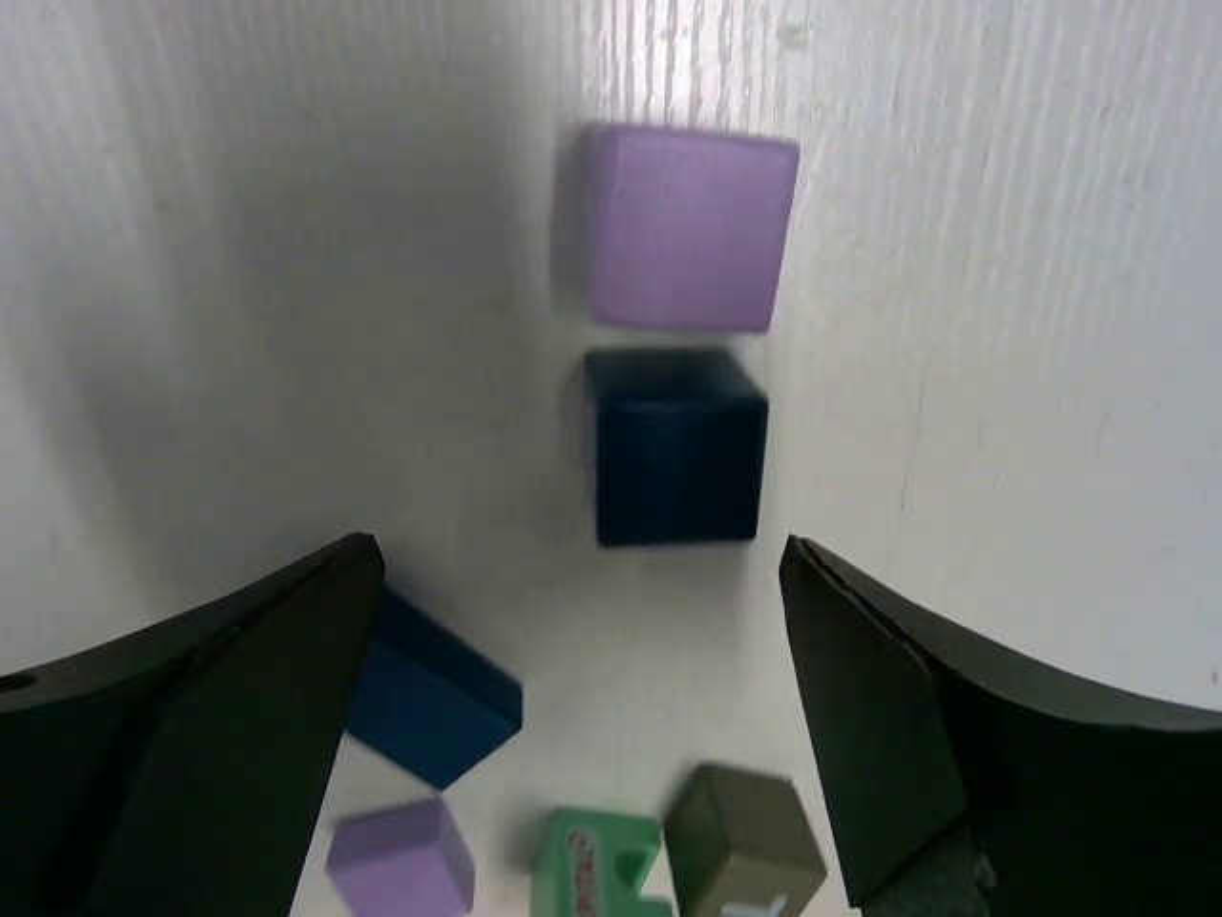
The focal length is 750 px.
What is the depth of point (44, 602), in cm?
16.2
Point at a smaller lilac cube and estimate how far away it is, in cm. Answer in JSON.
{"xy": [400, 860], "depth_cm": 18.7}
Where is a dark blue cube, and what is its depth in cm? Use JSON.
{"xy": [674, 446], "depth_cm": 12.8}
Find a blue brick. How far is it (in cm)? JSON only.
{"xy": [430, 698], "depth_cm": 16.6}
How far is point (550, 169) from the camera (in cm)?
13.5
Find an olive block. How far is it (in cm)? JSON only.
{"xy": [749, 841], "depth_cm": 18.3}
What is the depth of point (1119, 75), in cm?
13.8
